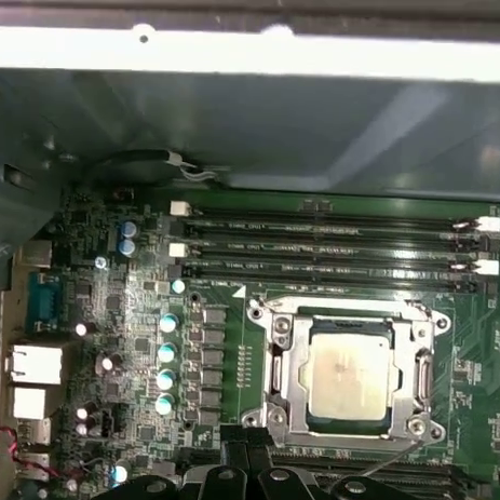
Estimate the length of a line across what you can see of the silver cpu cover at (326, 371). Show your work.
Actual span: about 8.3 cm
Edges: (265, 369), (432, 377)
Apparent span = sqrt((432 - 265)^2 + (377 - 369)^2) = 167 px
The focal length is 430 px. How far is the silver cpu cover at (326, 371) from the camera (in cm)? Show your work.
Distance = focal length * actual span / apparent span = 430 * 8.3 / 167 = 21.4 cm
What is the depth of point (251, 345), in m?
0.220
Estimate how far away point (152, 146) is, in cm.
16.8
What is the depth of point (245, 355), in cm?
22.0
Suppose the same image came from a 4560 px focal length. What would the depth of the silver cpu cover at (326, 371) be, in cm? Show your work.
Distance = focal length * actual span / apparent span = 4560 * 8.3 / 167 = 226.6 cm
